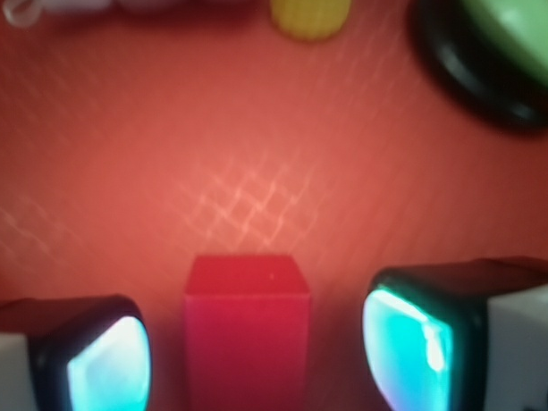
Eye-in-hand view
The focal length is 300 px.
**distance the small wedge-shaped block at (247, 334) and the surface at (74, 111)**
Approximately 9.7 cm.

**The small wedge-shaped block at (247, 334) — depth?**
Approximately 6.6 cm.

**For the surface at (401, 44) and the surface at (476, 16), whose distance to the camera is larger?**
The surface at (401, 44).

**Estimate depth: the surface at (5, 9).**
Approximately 8.3 cm.

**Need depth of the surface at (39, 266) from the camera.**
Approximately 8.6 cm.

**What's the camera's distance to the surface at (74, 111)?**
Approximately 9.9 cm.

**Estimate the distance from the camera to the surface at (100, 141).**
Approximately 9.8 cm.

